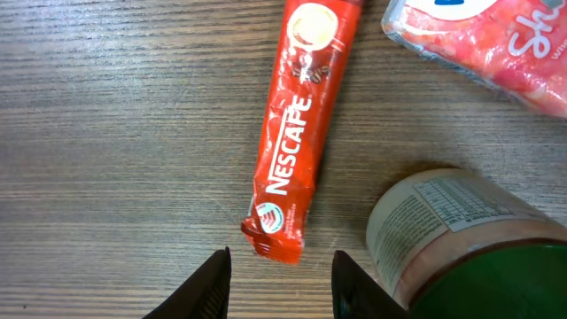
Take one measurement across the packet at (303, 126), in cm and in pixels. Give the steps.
True size ≈ 2.7 cm
Opposite edges: (265, 116), (326, 132)
Size in the image = √((326 − 265)² + (132 − 116)²) = 63 px
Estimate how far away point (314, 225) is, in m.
0.150
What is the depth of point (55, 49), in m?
0.131
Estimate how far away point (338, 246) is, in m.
0.153
